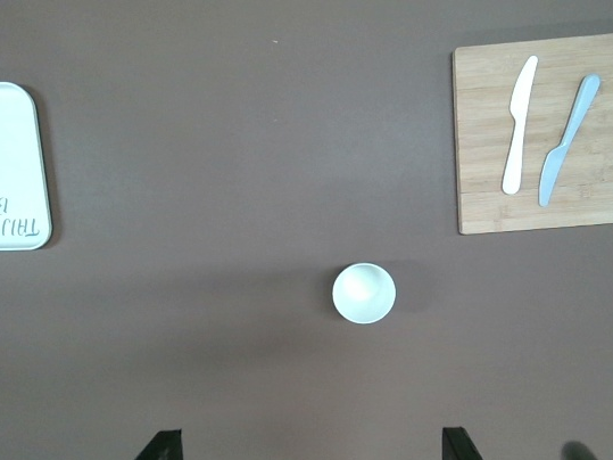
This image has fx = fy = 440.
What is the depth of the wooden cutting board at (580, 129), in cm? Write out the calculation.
Physical size ≈ 24.1 cm
Edges: (573, 37), (588, 225)
Size in the image = √((588 - 573)² + (225 - 37)²) = 189 px
Distance from the camera = focal length × physical size / size in the image = 440 × 24.1 / 189 = 56.1 cm
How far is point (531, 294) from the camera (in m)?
0.622
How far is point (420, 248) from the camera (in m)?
0.613
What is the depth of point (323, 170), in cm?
59.6
